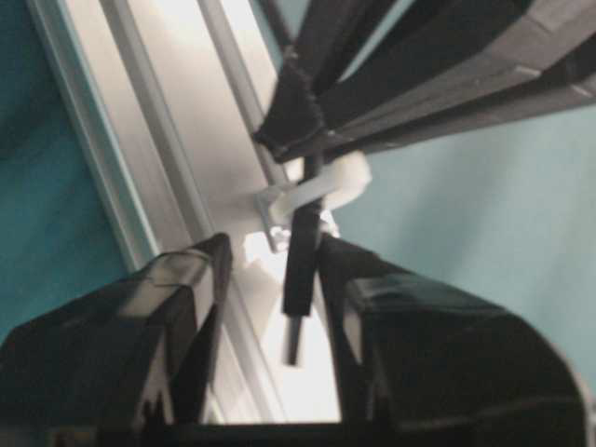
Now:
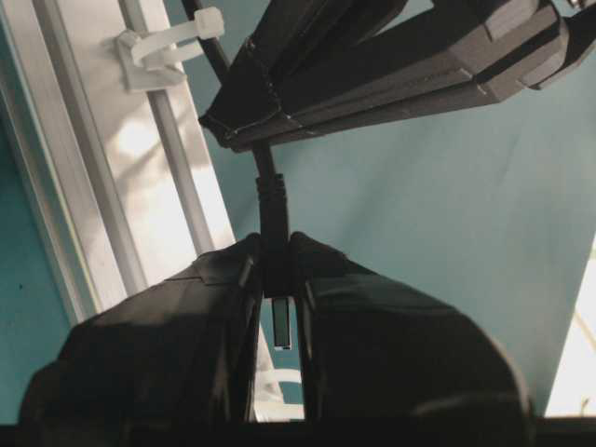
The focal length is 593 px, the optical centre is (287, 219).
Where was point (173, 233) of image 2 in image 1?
[324, 380]
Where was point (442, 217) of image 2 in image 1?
out of view
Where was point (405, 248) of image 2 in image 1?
[570, 322]
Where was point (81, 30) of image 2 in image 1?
[202, 167]
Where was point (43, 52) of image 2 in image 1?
[164, 203]
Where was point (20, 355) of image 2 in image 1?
out of view
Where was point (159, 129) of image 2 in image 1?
hidden
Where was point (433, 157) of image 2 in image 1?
[589, 208]
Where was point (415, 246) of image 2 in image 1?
[581, 317]
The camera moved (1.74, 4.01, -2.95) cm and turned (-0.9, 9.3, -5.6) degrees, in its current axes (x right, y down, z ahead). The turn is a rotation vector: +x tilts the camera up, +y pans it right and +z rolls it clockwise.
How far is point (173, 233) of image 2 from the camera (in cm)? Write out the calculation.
In image 1: (324, 380)
Lens distortion: small
Without the rotation = (324, 380) rotated by (0.9, -9.3, 5.6) degrees = (212, 369)
Shift in y = 369 - 233 = 136 px
Pixels from centre = 369 - 219 = 150 px
Depth = (focal length * move down - pixels from centre * move ahead) / shift = (593 * 4.01 - 150 * (-2.95)) / 136 = (2377.93 - (-442.5)) / 136 = 2820.43 / 136 = 20.7 cm
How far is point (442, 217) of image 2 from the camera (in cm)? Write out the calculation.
In image 1: out of view, so can't triangulate
Estimated depth ≈ 35.9 cm
